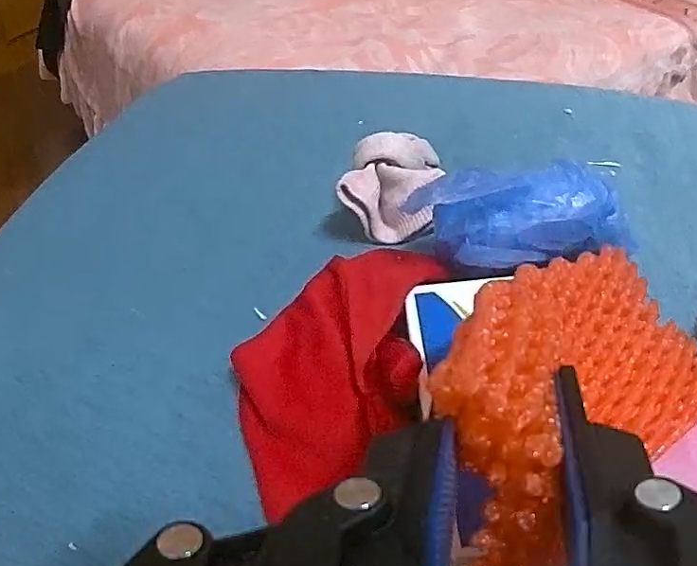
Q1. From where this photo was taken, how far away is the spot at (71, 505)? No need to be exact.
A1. 19 cm

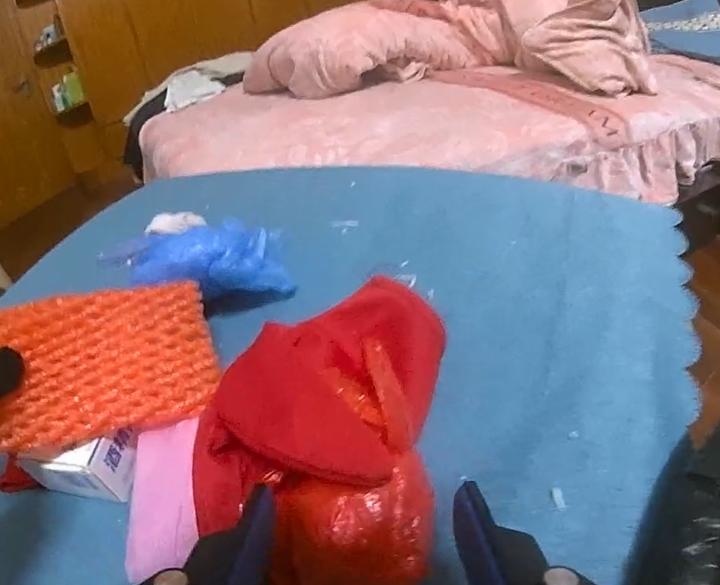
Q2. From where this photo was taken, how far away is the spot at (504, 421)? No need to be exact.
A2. 17 cm

